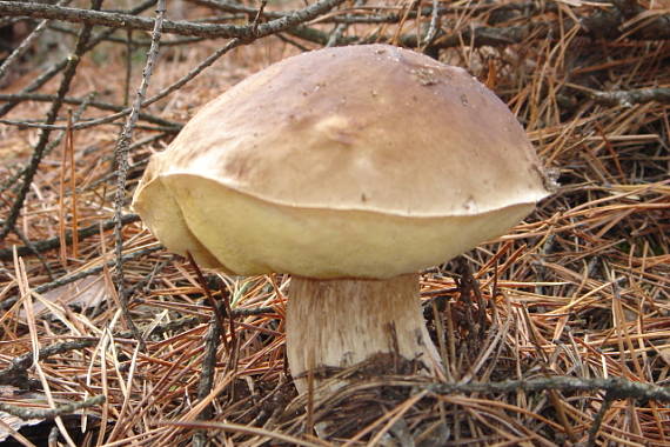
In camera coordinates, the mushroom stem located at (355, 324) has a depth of 341 millimeters.
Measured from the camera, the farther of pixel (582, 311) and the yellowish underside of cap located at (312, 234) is pixel (582, 311).
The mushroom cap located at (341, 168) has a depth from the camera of 284 millimeters.
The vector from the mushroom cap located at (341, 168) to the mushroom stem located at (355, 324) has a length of 79 millimeters.
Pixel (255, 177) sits 285 millimeters from the camera.
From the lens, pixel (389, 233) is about 283 millimeters away.
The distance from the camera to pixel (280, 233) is 287 millimeters.
